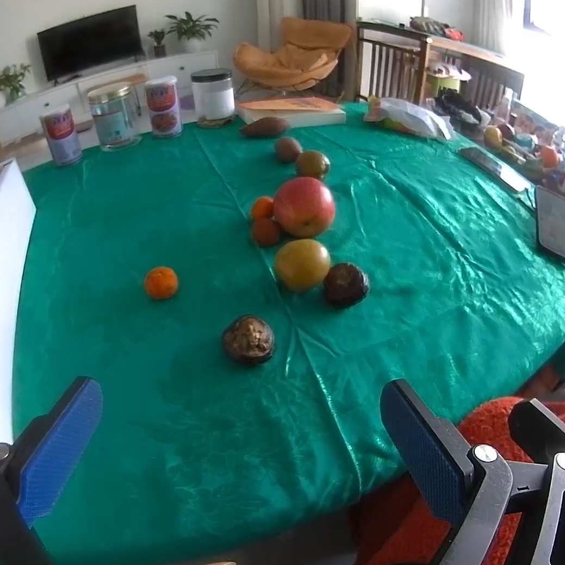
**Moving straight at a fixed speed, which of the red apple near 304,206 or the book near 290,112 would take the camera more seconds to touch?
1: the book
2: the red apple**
1

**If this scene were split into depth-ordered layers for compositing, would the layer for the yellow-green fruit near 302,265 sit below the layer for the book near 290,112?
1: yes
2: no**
2

